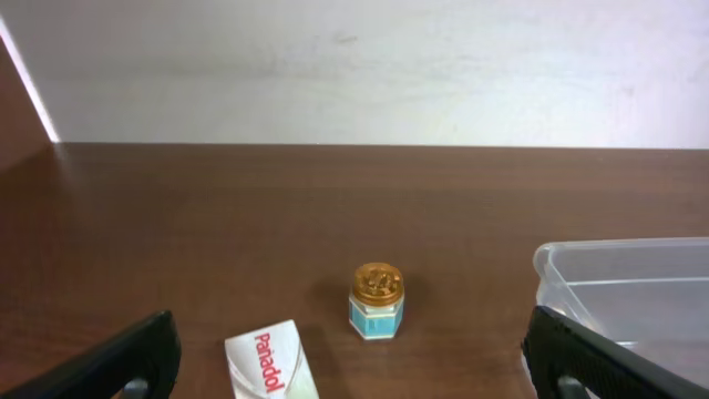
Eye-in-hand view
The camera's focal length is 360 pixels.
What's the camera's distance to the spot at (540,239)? 0.399 m
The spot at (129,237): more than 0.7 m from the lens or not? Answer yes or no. no
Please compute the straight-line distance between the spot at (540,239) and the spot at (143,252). 0.432 m
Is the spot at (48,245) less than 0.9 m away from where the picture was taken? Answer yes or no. yes
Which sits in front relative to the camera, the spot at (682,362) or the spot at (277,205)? the spot at (682,362)
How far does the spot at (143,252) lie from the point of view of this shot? 0.380 m
